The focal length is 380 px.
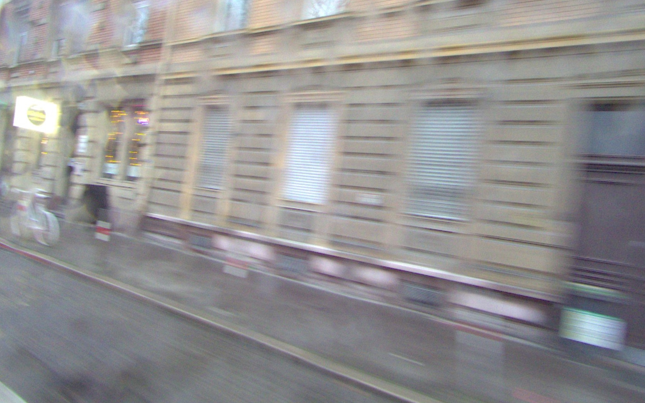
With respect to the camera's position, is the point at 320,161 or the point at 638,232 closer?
the point at 638,232

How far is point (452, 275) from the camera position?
5.92 meters

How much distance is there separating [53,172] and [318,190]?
9.93 meters

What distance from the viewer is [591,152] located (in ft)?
17.9

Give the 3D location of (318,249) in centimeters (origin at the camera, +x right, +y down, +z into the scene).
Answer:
(-9, 87, 708)

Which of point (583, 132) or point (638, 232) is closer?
point (638, 232)

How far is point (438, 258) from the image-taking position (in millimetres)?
6165

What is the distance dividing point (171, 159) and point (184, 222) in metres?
1.64

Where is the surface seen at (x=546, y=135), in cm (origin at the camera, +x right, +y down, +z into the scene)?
(320, -91, 553)

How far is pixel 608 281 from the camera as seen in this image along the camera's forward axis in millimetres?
5248

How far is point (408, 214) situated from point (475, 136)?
1.63 metres

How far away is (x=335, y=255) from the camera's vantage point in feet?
22.8

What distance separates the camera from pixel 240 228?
8.15 m

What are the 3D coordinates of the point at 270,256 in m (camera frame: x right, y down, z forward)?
(-1.07, 1.09, 7.72)

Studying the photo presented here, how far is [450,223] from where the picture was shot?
6138 millimetres

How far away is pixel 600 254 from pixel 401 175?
3.00 metres

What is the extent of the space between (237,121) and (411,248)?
470 cm

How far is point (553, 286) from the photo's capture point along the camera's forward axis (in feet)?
17.5

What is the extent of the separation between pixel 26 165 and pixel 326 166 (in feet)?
39.9

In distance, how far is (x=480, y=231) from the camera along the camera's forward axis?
230 inches

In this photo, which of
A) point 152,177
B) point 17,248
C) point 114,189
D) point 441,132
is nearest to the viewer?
point 441,132

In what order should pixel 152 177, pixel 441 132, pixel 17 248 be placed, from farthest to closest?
1. pixel 152 177
2. pixel 17 248
3. pixel 441 132
